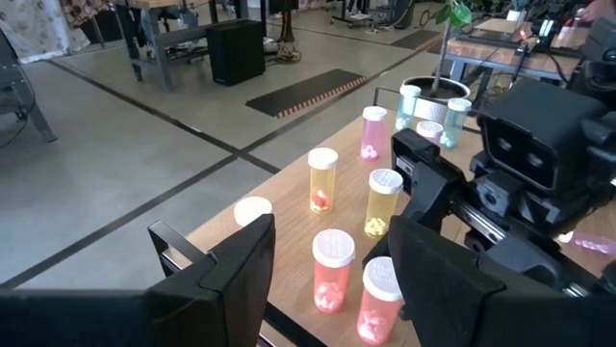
Set the gripper width for the pink translucent medicine bottle at [332, 242]: how wide is it (cm)?
2.1 centimetres

Which lies at a shorter distance from the camera: the pink translucent medicine bottle at [332, 242] or the yellow bottle at [386, 178]?
The pink translucent medicine bottle

How distant is the yellow bottle at [386, 178] from the pink translucent medicine bottle at [332, 242] (cm)?
8.4 centimetres

